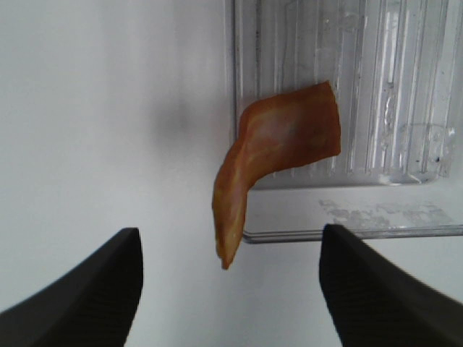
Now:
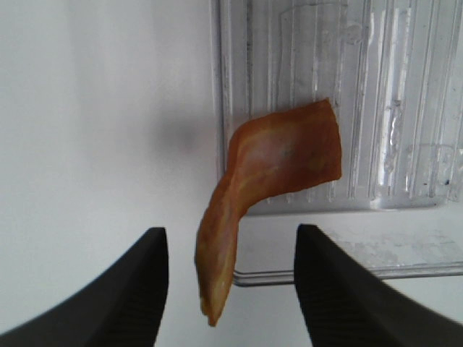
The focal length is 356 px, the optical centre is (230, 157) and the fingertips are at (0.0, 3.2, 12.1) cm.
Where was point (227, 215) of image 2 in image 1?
[238, 176]
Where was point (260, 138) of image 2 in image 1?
[267, 117]
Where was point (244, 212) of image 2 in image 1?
[252, 183]
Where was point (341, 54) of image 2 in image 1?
[340, 41]
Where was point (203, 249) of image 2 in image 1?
[220, 194]
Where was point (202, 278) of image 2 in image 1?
[218, 221]
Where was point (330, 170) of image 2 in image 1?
[330, 146]
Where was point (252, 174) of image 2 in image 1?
[259, 150]
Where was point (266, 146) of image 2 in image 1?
[272, 124]
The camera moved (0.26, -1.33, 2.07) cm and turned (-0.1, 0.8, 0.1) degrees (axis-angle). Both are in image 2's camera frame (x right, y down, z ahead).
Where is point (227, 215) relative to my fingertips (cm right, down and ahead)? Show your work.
Same point in image 1: (238, 176)
Lens distortion: small
Without the rotation = (238, 176) rotated by (0.1, -0.8, -0.1) degrees = (233, 175)
Shift in y = 175 - 215 = -40 px
Pixels from centre = 175 - 157 = 18 px
Depth = (focal length * move down - pixels from centre * move ahead) / shift = (356 * (-1.33) - 18 * 2.07) / (-40) = (-473.48 - 37.26) / (-40) = -510.74 / (-40) = 12.8 cm
Right of the camera = (x - centre x) * depth / focal length = (227 - 230) * 12.8 / 356 = -0.1 cm
Down from the camera = (y - centre y) * depth / focal length = (215 - 157) * 12.8 / 356 = 2.1 cm
Offset = (right, down, depth) - fingertips = (-0.1, 2.1, 12.8) - (0.0, 3.2, 12.1) = (-0.1, -1.1, 0.7) cm
Between the fingers? maybe
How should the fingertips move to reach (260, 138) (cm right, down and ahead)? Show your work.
Same point in image 1: (267, 117)
Lens distortion: small
Without the rotation = (267, 117) rotated by (0.1, -0.8, -0.1) degrees = (262, 116)
Shift in y = 116 - 138 = -22 px
Pixels from centre = 116 - 157 = -41 px
Depth = (focal length * move down - pixels from centre * move ahead) / shift = (356 * (-1.33) - (-41) * 2.07) / (-22) = (-473.48 - (-84.87)) / (-22) = -388.61 / (-22) = 17.7 cm
Right of the camera = (x - centre x) * depth / focal length = (260 - 230) * 17.7 / 356 = 1.5 cm
Down from the camera = (y - centre y) * depth / focal length = (138 - 157) * 17.7 / 356 = -0.9 cm
Offset = (right, down, depth) - fingertips = (1.5, -0.9, 17.7) - (0.0, 3.2, 12.1) = (1.5, -4.1, 5.6) cm
Between the fingers? no
